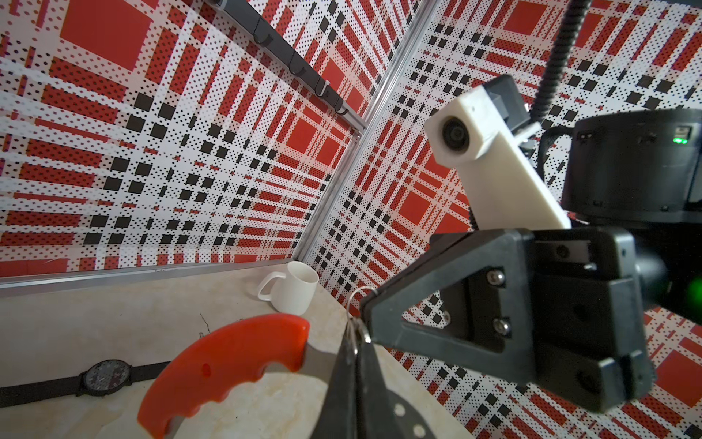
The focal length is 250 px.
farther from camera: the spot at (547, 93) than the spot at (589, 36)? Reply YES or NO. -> NO
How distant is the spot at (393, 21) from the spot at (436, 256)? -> Around 724 mm
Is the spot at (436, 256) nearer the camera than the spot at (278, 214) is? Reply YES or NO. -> YES
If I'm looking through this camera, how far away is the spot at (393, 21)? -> Around 647 mm
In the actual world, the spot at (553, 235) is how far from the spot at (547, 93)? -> Around 79 mm
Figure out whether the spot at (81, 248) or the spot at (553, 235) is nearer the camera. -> The spot at (553, 235)
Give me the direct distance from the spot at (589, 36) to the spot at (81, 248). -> Around 1076 mm
